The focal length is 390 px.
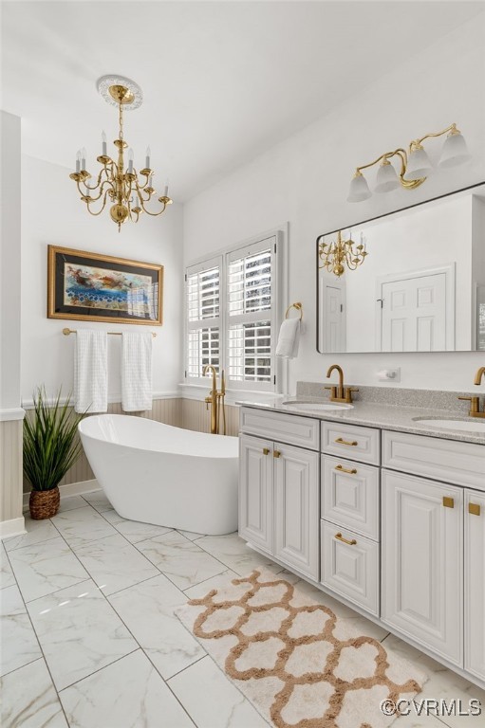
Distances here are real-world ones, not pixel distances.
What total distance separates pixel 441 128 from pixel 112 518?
10.3 ft

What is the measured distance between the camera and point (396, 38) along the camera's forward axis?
6.44ft

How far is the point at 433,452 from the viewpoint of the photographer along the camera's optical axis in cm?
142

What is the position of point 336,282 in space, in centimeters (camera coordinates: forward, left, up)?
(246, -59, 51)

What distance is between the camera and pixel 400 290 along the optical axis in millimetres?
2113

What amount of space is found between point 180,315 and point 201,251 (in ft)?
2.27

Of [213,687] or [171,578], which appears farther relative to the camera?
[171,578]

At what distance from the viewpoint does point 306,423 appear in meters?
1.92

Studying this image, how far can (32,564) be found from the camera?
2193 millimetres

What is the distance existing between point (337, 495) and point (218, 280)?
90.3 inches

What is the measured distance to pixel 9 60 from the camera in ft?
6.94

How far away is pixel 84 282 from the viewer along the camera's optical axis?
132 inches

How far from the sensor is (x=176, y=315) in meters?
3.99

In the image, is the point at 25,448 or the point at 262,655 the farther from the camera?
the point at 25,448

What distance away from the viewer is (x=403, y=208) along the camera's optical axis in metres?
2.09

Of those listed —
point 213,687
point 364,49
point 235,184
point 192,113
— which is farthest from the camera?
point 235,184

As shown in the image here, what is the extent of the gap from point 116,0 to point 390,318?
2020 millimetres

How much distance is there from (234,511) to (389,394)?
123 cm

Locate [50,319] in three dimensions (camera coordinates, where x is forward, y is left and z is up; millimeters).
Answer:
(3213, 1585, 365)

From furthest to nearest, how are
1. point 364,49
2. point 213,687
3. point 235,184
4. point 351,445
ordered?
point 235,184, point 364,49, point 351,445, point 213,687

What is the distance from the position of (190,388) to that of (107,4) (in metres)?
2.84

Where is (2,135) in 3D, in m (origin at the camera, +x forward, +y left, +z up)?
(2.53, 1.57, 1.49)

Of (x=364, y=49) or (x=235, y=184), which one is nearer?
(x=364, y=49)
